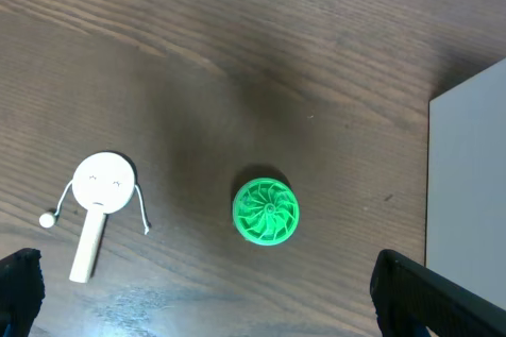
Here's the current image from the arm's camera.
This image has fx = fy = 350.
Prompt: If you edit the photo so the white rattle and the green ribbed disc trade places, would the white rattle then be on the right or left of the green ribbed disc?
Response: Right.

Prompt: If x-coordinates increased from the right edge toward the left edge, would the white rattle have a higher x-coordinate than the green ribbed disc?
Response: Yes.

